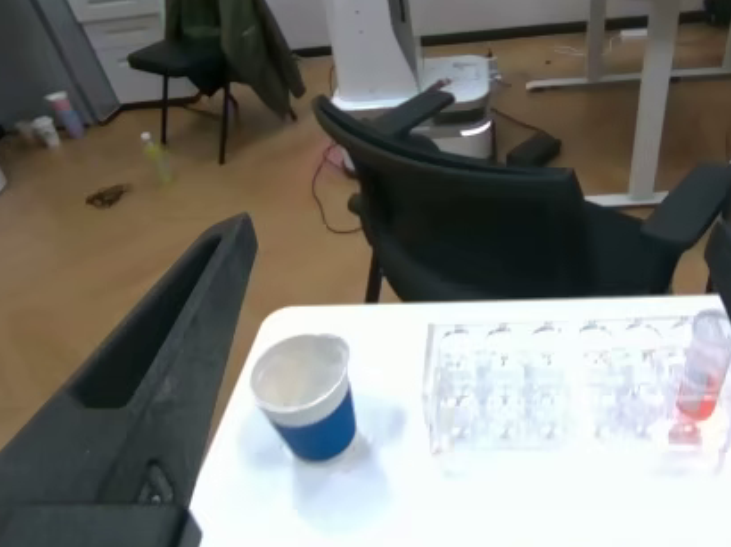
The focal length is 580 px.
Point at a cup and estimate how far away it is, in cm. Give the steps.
Position in the image: (300, 378)
Opposite edges: (296, 338), (308, 460)
Span in the image = √((308 - 296)² + (460 - 338)²) = 123 px
True span ≈ 9.9 cm
Distance from the camera = focal length × true span / span in the image = 580 × 9.9 / 123 = 46.7 cm
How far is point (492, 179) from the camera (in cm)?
63.3
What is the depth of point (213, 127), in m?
2.679
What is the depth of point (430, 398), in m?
0.442
